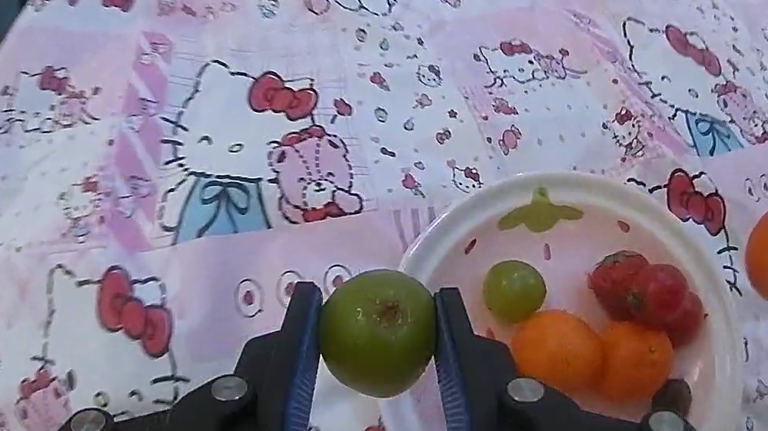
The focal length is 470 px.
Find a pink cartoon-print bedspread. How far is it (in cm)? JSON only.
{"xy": [295, 33], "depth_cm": 31.9}
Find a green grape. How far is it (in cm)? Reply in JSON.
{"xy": [514, 292], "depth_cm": 20.9}
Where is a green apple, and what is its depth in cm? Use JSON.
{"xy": [377, 340], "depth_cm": 10.5}
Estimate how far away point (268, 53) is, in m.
0.308
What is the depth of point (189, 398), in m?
0.074
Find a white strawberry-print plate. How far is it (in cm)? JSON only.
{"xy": [603, 202], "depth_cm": 24.5}
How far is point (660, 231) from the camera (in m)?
0.234
